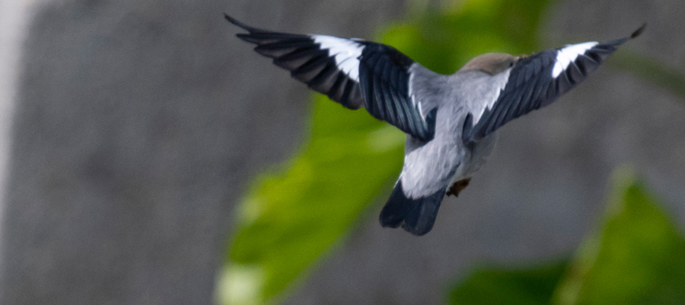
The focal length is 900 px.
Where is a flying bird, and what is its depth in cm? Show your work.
Location: (431, 103)
Edges: (240, 36), (635, 36)
Span in the image = 635 − 240 = 395 px
Real span ≈ 30.0 cm
Distance from the camera = focal length × real span ÷ span in the image = 900 × 30.0 ÷ 395 = 68.4 cm
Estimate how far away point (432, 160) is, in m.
0.67
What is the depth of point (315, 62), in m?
0.75
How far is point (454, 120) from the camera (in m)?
0.69
